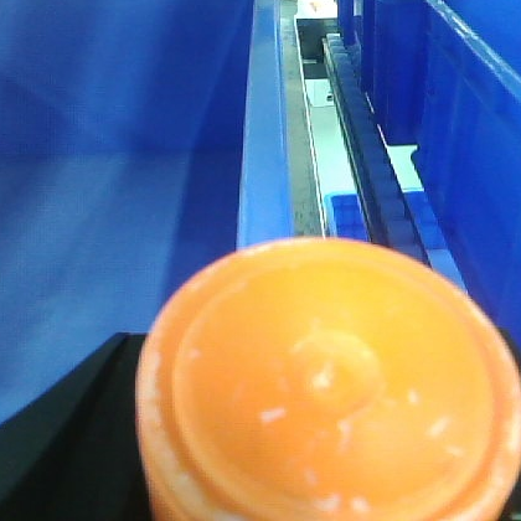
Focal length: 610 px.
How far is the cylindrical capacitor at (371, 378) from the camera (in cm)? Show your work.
Physical span ~ 5.1 cm
Opposite edges: (137, 378), (520, 378)
Span in the image = 520 - 137 = 383 px
Depth = focal length * physical span / span in the image = 610 * 5.1 / 383 = 8.1 cm
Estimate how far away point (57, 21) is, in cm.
55.3
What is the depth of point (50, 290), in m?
0.43
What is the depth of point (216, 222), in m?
0.51
